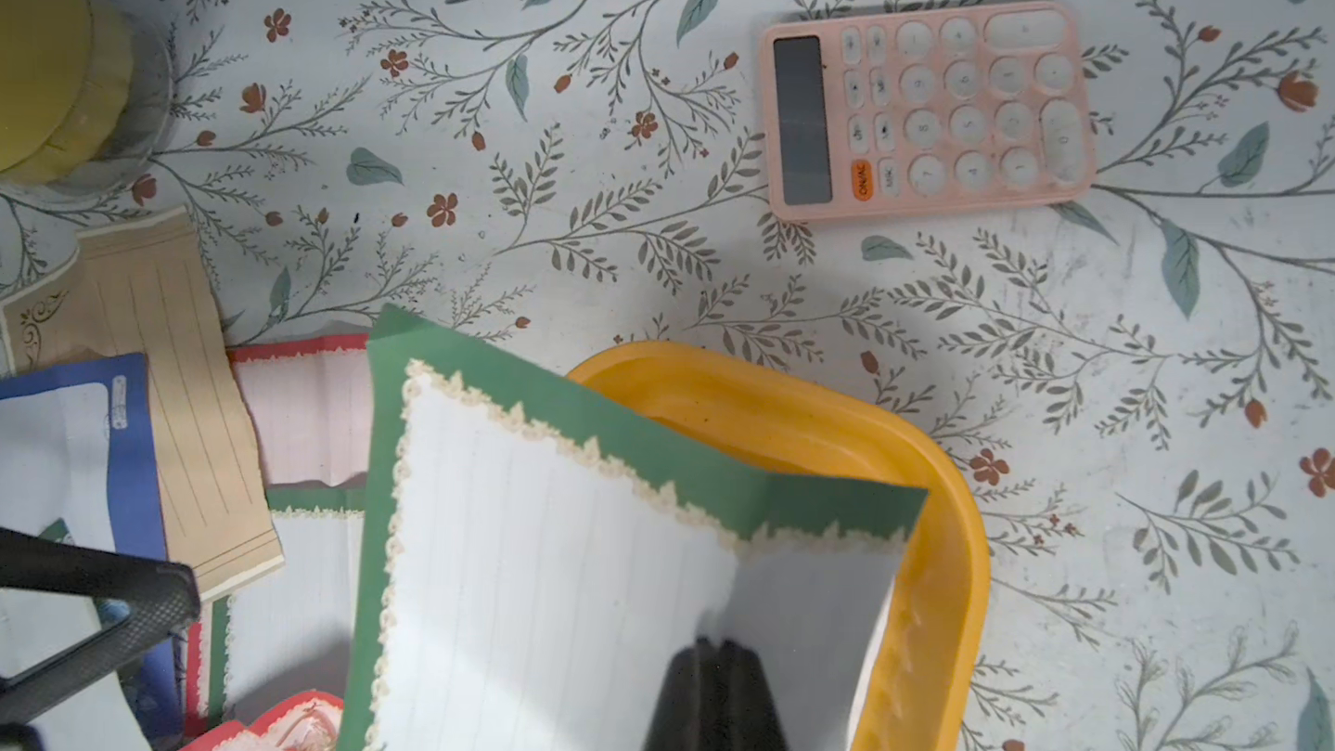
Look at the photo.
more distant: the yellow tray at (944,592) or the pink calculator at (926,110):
the pink calculator
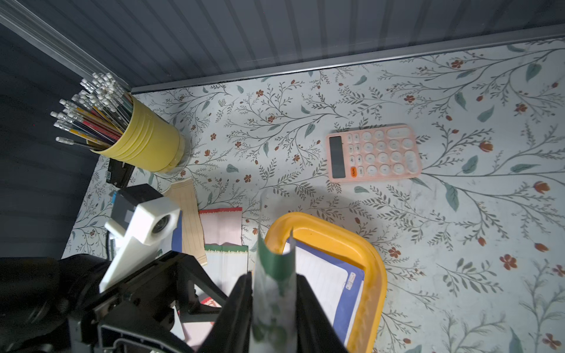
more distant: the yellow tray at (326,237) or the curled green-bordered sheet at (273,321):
the yellow tray
